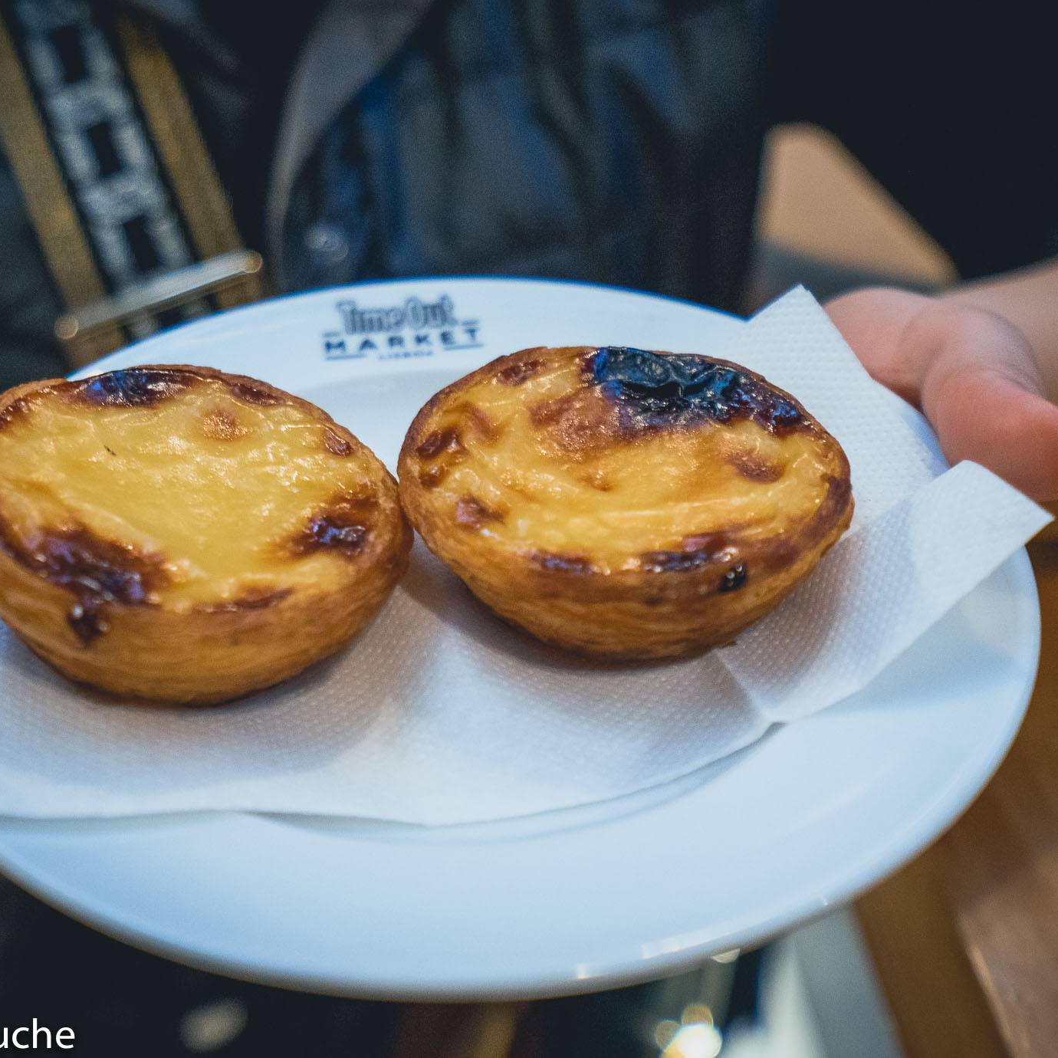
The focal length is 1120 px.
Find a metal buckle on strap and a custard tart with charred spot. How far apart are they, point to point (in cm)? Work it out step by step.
Metal buckle on strap: at (160, 299), depth ≈ 29.2 cm
Custard tart with charred spot: at (172, 527), depth ≈ 18.0 cm
Gap across the image ≈ 6.7 cm
Depth gap = 29.2 − 18.0 = 11.2 cm
Straight-line distance = √(gap across the image² + depth gap²) = √(6.7² + 11.2²) = 13.1 cm
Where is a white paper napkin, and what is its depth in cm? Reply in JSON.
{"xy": [419, 659], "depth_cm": 19.2}
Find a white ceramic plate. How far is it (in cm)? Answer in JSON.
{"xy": [545, 862], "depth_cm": 15.6}
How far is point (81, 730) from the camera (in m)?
0.17
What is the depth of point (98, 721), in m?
0.17
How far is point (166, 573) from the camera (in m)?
0.17
